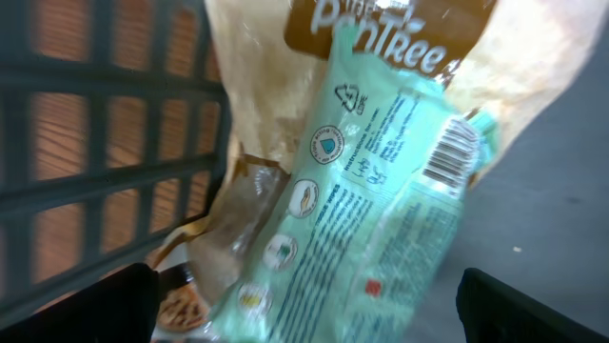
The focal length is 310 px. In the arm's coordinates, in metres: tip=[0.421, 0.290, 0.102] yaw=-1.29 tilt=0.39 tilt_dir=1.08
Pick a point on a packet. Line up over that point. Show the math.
Packet: at (354, 239)
Spot straight below the gripper: (317, 255)
Offset right in the picture ≈ 0.012 m
Offset up in the picture ≈ 0.006 m
Picture right, in the arm's axes = (cos(yaw), sin(yaw)) = (cos(-1.29), sin(-1.29)) = (0.277, -0.961)
Picture up, in the arm's axes = (-sin(yaw), cos(yaw)) = (0.961, 0.277)
Move = offset right × picture right + offset up × picture up = 0.012 × (0.277, -0.961) + 0.006 × (0.961, 0.277) = (0.009, -0.010) m
Goal = tip + move = (0.421, 0.290) + (0.009, -0.010) = (0.430, 0.280) m
Length of the move = √(0.009² + (-0.010)²) = 0.013 m
Lined up before moving (within 0.02 m)? 0.013 < 0.02, so yes
